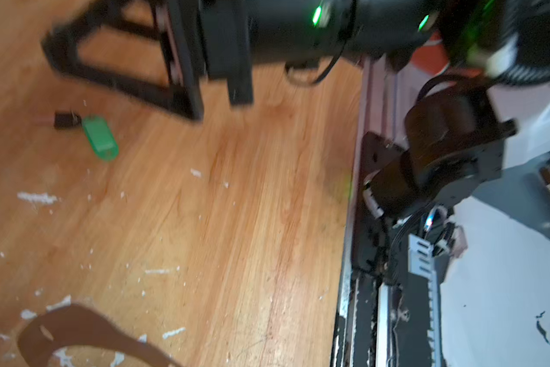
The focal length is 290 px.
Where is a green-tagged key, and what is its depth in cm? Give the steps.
Location: (105, 148)
Opposite edges: (90, 116), (111, 159)
Apparent span = √((111 − 90)² + (159 − 116)²) = 48 px
True span ≈ 4.7 cm
Depth = focal length × true span / apparent span = 290 × 4.7 / 48 = 28.4 cm
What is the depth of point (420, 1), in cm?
15.1
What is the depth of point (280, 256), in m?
0.304
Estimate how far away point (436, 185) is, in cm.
27.3
